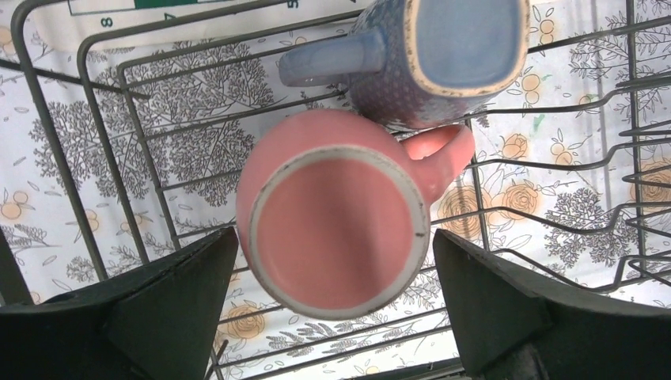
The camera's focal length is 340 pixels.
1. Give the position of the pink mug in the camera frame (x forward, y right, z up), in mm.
(110, 1, 2)
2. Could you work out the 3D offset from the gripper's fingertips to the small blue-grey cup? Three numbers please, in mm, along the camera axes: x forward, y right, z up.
(-39, 33, 64)
